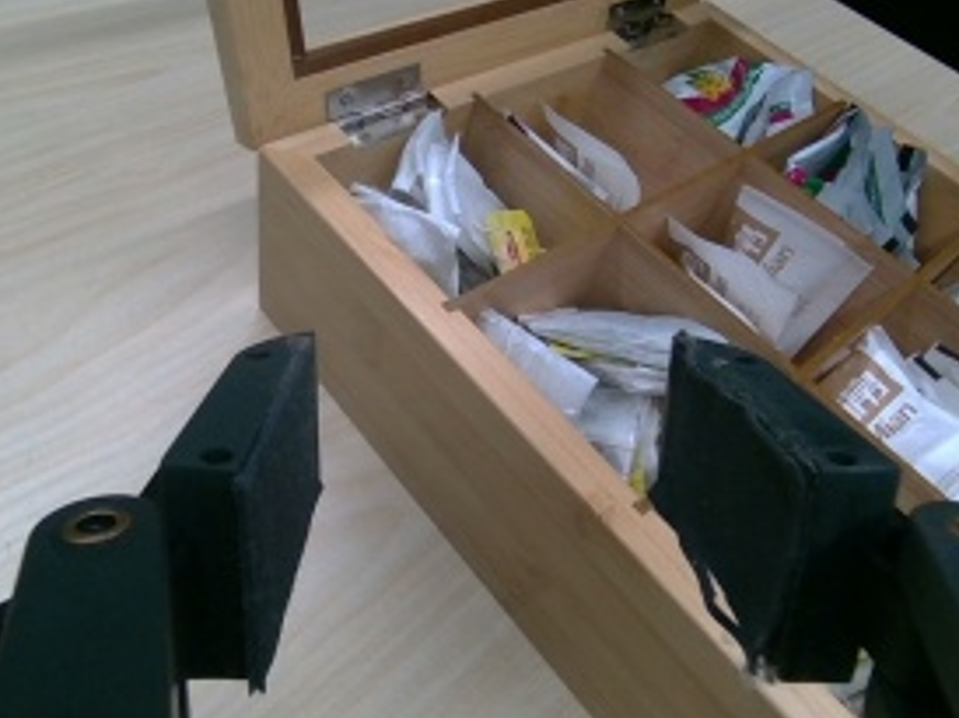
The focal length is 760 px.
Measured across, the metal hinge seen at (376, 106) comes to 0.020 m.
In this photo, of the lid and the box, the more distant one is the box.
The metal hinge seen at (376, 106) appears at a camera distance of 0.250 m.
